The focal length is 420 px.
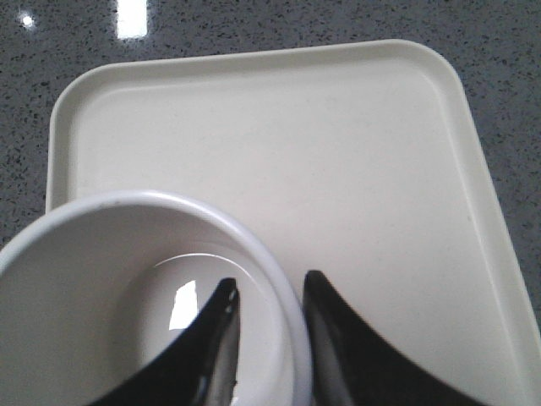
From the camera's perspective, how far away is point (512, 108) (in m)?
0.24

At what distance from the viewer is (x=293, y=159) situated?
0.23 m

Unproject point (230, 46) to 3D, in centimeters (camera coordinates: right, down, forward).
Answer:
(-2.2, -8.7, 24.9)

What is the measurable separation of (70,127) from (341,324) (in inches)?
7.53

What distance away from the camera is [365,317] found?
20.1 centimetres

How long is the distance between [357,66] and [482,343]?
15.9 centimetres

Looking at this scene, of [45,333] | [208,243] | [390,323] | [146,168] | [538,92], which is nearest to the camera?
[45,333]

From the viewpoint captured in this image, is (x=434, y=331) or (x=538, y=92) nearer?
(x=434, y=331)

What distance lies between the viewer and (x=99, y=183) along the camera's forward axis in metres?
0.22

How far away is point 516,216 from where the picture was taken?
0.22m

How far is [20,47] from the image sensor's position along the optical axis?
0.804 ft

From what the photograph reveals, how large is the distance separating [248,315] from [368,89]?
0.467 feet

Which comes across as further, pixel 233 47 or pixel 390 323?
pixel 233 47

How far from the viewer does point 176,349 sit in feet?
0.26

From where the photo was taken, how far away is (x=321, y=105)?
0.778 ft

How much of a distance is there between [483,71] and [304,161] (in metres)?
0.12

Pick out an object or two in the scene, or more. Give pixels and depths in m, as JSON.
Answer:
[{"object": "plate", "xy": [338, 152], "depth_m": 0.228}, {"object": "mug", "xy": [101, 279], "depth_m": 0.155}]

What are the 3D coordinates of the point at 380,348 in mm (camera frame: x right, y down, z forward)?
(21, 29, 77)
